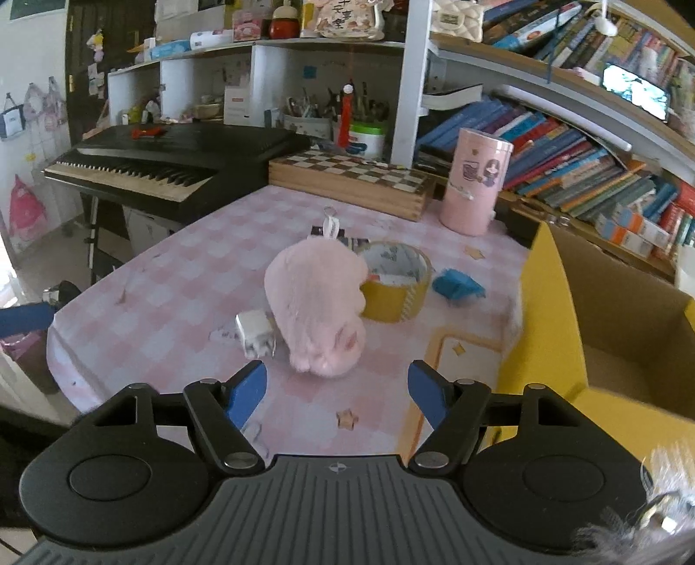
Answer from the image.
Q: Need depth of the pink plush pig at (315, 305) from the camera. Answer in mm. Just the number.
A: 226
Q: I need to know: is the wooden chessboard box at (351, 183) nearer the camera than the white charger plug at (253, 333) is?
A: No
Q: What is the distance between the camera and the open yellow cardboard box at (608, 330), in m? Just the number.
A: 0.274
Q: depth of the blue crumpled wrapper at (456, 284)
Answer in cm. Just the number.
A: 33.5
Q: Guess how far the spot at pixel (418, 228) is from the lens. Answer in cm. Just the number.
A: 48.9
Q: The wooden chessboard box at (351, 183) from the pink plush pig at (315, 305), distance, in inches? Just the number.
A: 13.6
